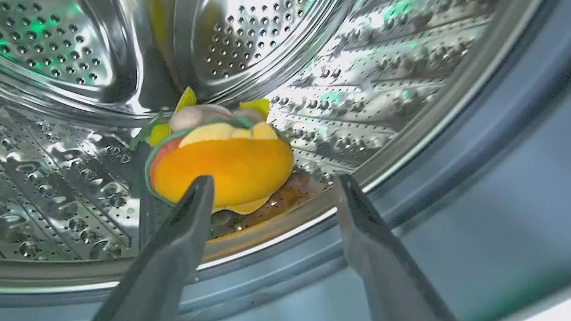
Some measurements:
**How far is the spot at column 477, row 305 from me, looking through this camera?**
around 12.4 cm

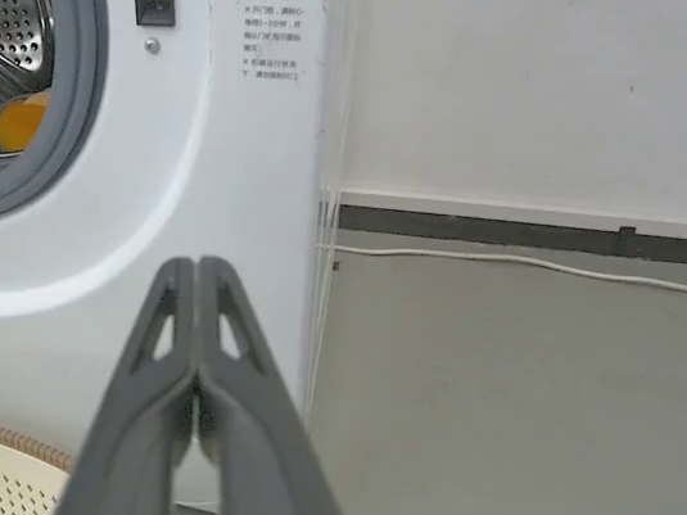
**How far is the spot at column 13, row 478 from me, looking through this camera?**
around 48.2 cm

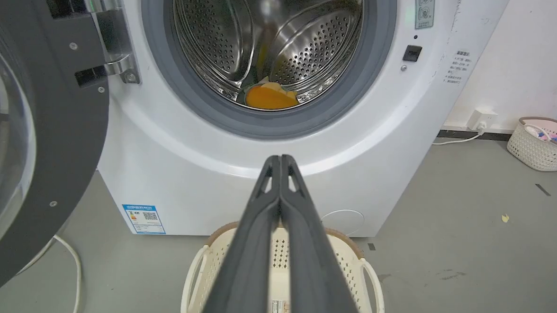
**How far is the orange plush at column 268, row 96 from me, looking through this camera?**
around 56.2 cm

